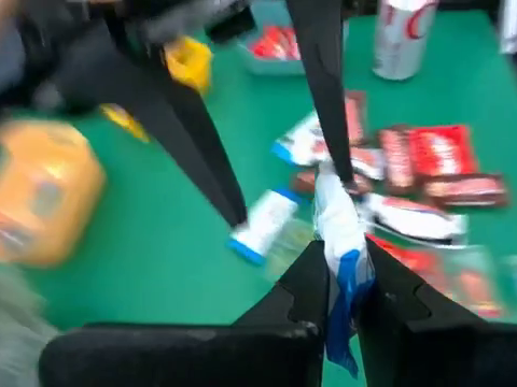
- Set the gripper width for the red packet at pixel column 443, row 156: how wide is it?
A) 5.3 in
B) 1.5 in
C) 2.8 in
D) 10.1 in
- C
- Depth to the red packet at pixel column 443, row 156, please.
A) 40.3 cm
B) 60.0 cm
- A
